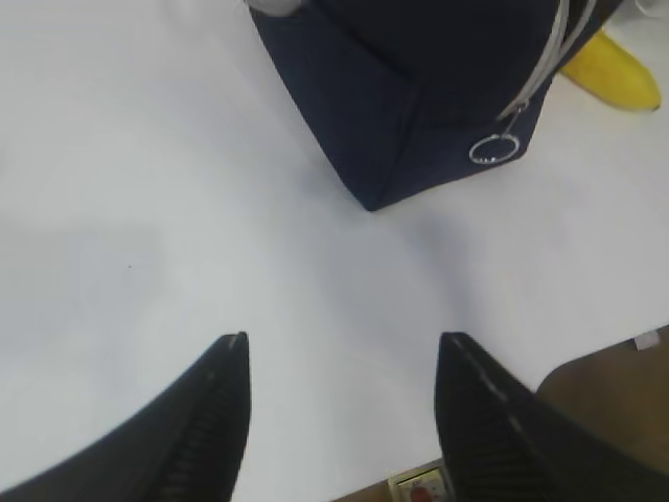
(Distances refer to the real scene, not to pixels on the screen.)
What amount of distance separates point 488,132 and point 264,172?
16.5 centimetres

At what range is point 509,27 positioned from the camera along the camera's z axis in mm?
233

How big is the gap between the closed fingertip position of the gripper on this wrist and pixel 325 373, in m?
0.216

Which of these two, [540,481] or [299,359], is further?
[299,359]

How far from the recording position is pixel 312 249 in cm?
36.3

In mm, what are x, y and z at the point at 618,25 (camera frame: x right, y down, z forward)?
(255, -188, 467)

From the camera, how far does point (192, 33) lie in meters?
0.432

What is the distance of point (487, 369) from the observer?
0.096 m

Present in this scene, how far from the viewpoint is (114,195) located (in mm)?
366

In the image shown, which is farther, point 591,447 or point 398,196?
point 398,196

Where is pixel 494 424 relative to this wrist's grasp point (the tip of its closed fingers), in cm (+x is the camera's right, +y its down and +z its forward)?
(2.3, -0.1, -3.8)

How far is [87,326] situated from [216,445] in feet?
0.896

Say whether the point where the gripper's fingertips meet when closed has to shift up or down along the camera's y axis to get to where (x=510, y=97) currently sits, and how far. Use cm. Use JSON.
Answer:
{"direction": "up", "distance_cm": 10.4}

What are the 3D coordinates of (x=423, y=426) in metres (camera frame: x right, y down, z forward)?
(0.055, 0.119, 0.322)

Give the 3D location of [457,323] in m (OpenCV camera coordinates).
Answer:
(0.083, 0.061, 0.350)

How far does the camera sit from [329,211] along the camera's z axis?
375 millimetres

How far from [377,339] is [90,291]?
0.625 ft

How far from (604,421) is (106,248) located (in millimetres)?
1064

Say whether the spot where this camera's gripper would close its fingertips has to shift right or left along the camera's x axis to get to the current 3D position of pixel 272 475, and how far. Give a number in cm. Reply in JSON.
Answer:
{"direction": "left", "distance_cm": 3.9}

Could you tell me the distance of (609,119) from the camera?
0.432m

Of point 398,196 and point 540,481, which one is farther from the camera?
point 398,196

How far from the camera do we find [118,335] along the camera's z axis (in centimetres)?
32.8

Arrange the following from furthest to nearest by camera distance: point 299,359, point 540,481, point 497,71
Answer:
point 299,359 > point 497,71 > point 540,481

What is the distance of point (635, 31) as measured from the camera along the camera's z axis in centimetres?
46.6

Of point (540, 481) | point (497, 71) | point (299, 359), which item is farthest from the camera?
point (299, 359)

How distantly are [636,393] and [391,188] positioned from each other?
100.4 centimetres

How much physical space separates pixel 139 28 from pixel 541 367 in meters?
0.404
